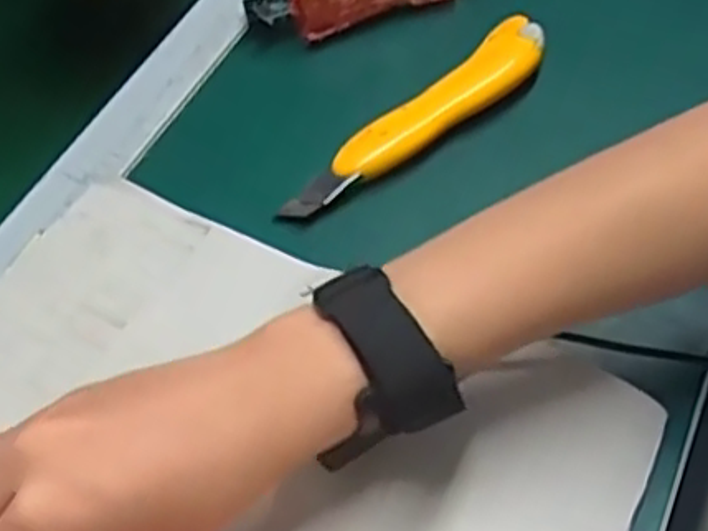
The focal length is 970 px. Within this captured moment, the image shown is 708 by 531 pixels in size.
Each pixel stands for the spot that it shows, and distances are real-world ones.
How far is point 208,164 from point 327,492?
0.204 metres

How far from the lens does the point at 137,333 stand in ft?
1.438

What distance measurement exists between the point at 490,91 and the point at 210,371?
264 mm

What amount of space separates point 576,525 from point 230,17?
1.163 ft

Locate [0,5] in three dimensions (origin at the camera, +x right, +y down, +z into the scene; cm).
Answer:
(-22.2, -16.3, 59.4)

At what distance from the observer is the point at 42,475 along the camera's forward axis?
0.295 m

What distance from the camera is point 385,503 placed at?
1.210 ft

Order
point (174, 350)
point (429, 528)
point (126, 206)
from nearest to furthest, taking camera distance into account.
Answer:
point (429, 528)
point (174, 350)
point (126, 206)

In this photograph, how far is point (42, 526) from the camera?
29.2 centimetres

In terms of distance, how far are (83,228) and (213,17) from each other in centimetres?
16.6

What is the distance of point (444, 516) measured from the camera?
14.51 inches

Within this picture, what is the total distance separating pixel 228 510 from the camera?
0.314 meters

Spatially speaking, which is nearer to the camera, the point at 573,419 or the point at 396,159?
the point at 573,419

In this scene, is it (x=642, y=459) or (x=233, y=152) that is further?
(x=233, y=152)

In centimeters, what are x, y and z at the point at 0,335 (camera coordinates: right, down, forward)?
(-16.2, 3.2, 43.8)

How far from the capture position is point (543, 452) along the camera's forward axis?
38.2cm

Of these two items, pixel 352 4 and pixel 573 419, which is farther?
pixel 352 4

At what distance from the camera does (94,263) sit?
1.526 ft

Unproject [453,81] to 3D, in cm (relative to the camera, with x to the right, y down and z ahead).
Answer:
(5.2, -9.7, 50.8)

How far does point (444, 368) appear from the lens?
31.1 centimetres

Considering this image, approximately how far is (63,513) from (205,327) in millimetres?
159

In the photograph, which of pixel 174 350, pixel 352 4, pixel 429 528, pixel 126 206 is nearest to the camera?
pixel 429 528

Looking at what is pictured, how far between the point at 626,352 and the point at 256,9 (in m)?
0.290
